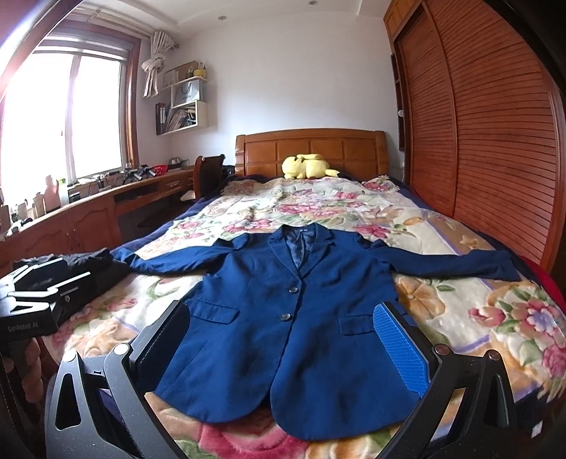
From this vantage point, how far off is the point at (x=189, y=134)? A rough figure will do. approx. 1.95 m
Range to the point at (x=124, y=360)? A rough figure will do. approx. 0.06 m
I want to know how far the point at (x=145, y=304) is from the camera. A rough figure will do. approx. 0.40 m
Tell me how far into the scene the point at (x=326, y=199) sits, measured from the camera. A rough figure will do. approx. 1.24 m
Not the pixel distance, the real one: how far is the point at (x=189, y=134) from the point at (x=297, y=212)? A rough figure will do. approx. 1.71 m
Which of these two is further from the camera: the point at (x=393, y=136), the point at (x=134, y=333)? the point at (x=393, y=136)
